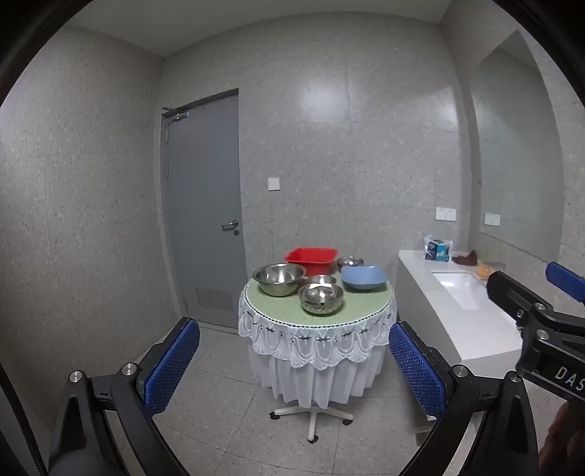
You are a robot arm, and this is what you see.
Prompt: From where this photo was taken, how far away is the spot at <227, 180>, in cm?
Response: 176.8

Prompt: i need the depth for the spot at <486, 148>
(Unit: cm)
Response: 104.2

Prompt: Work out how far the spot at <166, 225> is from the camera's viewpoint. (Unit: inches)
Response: 78.8

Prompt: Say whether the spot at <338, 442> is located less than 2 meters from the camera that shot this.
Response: Yes

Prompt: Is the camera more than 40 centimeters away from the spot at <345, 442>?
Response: Yes

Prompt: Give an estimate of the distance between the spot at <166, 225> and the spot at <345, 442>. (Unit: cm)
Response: 205.9

